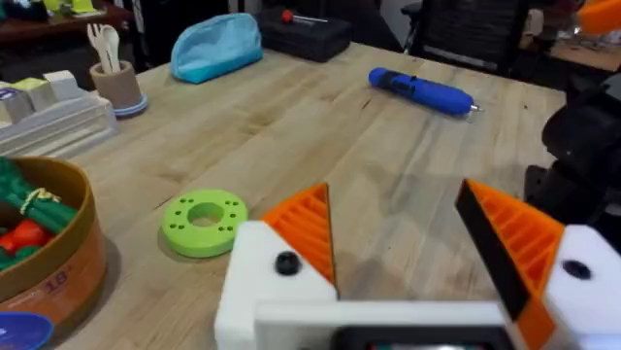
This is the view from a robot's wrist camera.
Has the point at (395,123) got more than 500 mm of space between it and the camera? Return a boolean.

true

Range to the point at (392,177)? Report lengths in millimetres. Leave out the unit.

484

What distance is the point at (302,231) from the camera at? Report lengths in millimetres. Leave out the unit.

132

Please report the distance between the lens and the point at (150,66). Report lengths in millimetres. Leave out the unit.

2546

please estimate depth for the point at (274,317)
Report lengths in millimetres. Leave out the unit.

91

Order the point at (403,29) and the point at (492,15) by distance to the camera: which is closest?

point at (492,15)

